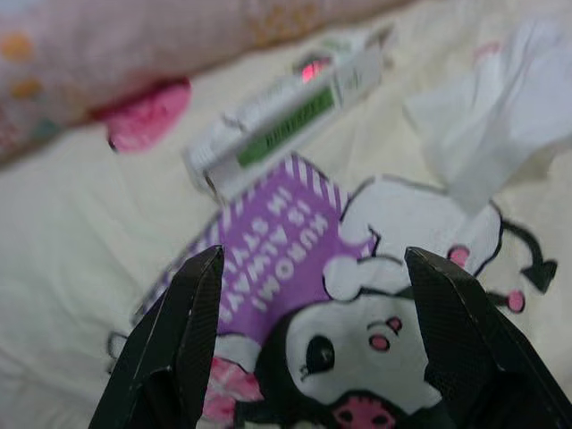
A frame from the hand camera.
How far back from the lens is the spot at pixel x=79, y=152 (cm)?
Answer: 23.7 centimeters
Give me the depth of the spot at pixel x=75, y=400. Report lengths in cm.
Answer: 25.2 centimeters
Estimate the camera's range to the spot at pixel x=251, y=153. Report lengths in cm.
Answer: 21.0 centimeters
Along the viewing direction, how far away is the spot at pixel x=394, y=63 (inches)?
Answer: 10.1 inches
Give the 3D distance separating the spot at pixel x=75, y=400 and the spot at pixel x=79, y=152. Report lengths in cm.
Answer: 17.2 centimeters
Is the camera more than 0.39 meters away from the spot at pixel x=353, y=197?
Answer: No
